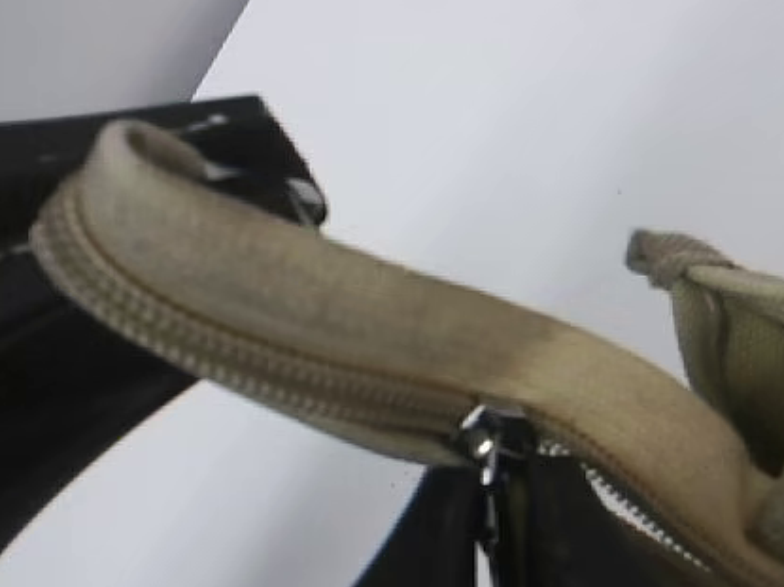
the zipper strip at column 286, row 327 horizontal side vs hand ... Left.
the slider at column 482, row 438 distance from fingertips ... 16 mm.
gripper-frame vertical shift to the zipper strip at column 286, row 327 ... Up: 31 mm.
